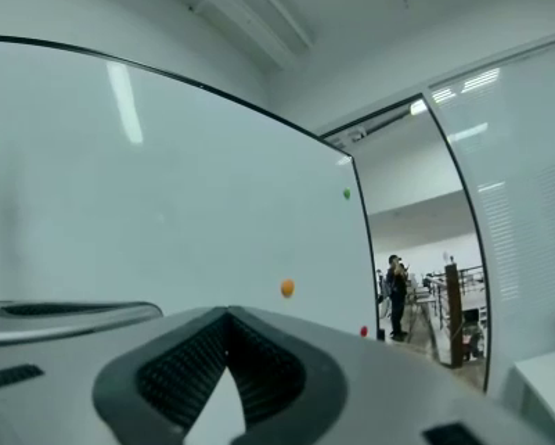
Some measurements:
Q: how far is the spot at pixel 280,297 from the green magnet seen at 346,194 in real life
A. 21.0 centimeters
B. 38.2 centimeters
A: B. 38.2 centimeters
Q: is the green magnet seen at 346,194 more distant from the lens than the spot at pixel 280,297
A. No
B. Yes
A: B. Yes
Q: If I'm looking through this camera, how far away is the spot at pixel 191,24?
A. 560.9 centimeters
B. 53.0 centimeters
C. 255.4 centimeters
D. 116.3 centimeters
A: D. 116.3 centimeters
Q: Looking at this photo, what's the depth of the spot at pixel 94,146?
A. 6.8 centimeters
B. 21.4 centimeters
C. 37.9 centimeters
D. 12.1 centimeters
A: B. 21.4 centimeters
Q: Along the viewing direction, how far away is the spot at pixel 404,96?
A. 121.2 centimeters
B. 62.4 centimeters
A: A. 121.2 centimeters
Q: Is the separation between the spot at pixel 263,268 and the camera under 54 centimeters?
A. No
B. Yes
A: B. Yes
